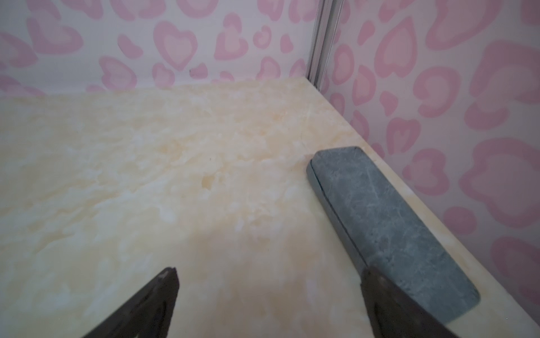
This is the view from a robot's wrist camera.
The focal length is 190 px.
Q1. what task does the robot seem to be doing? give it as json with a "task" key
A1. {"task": "possibly reaching for the grey block"}

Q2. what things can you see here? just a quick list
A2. grey block, marbled surface, pink heart-patterned walls, dark gripper fingers

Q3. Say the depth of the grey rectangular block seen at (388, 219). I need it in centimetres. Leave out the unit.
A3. 16.6

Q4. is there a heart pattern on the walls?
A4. yes, the walls are covered in pink hearts.

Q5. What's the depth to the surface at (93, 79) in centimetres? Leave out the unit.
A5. 34.8

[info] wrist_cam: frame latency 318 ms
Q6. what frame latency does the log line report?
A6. the log reports a frame latency of 318 ms.

